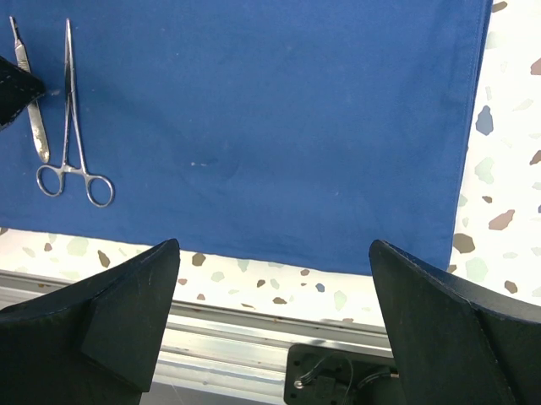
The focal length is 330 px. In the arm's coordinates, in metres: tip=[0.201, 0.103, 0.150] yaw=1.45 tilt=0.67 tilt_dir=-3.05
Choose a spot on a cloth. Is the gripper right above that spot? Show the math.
Cloth: pixel (282, 131)
Going straight down, the gripper lands at: (302, 193)
Error right in the picture ≈ -0.016 m
Error up in the picture ≈ 0.050 m
Picture right, in the arm's axes = (cos(yaw), sin(yaw)) = (cos(1.45), sin(1.45)) = (0.121, 0.993)
Picture up, in the arm's axes = (-sin(yaw), cos(yaw)) = (-0.993, 0.121)
Move = error right × picture right + error up × picture up = -0.016 × (0.121, 0.993) + 0.050 × (-0.993, 0.121) = (-0.052, -0.010) m
Target = tip + move = (0.201, 0.103) + (-0.052, -0.010) = (0.149, 0.093) m
Length of the move = √((-0.052)² + (-0.010)²) = 0.053 m
Lined up (within 0.02 m)? 0.053 ≥ 0.02, so no
